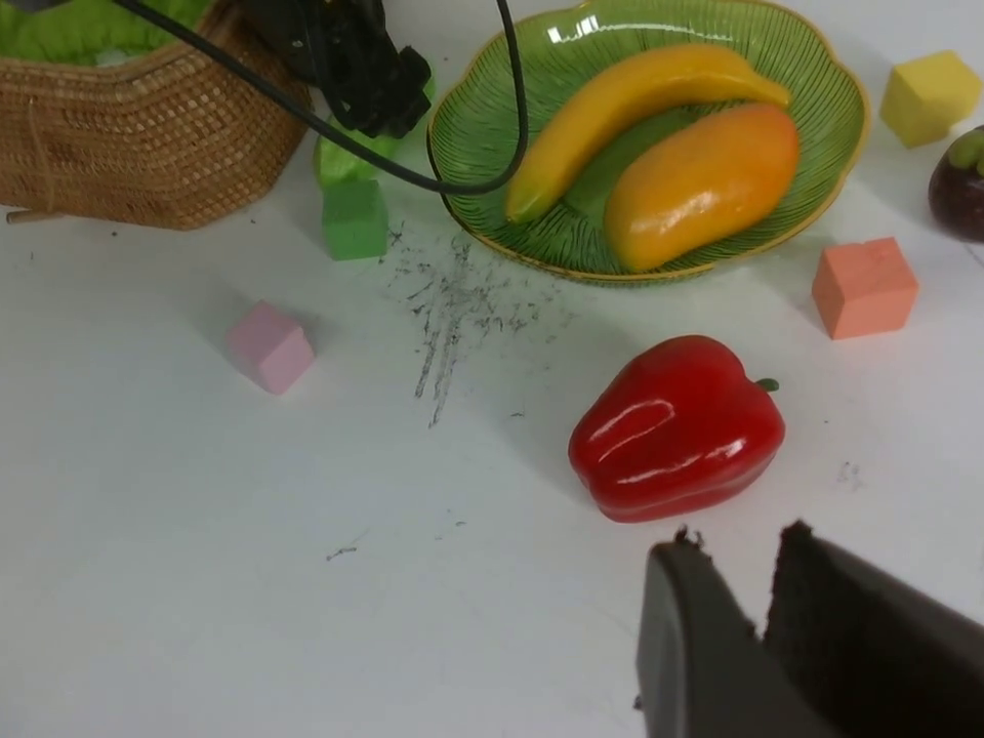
For an observer opposite the camera and looking at it, does the orange cube near (865, 283) appear to the right of the pepper near (678, 437)?
no

With left and right reversed by mistake, which of the banana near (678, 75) or the orange cube near (865, 283) would be picked as 'the one on the left'?
the orange cube

If this photo were flipped upside down, would the banana appear above the orange cube near (865, 283)?
no

